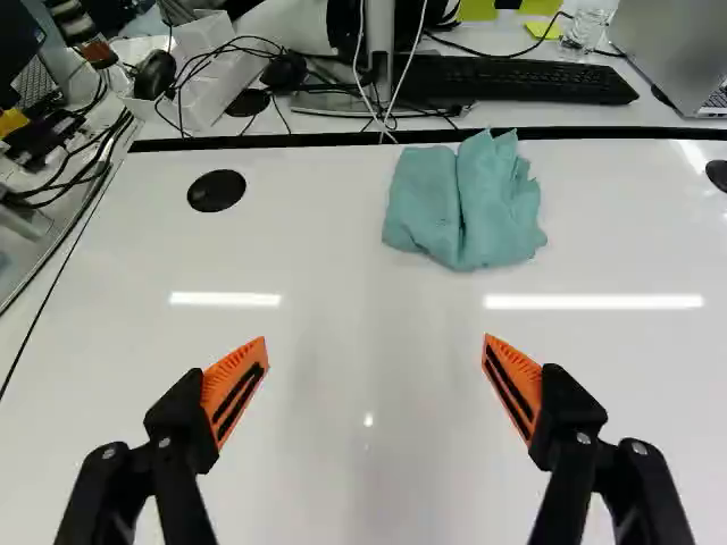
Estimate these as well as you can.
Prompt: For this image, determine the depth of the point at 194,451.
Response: approximately 0.111m

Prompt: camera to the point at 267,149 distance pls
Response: approximately 0.460m

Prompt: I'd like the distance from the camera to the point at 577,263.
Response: approximately 0.347m

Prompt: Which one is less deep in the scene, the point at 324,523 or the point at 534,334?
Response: the point at 324,523

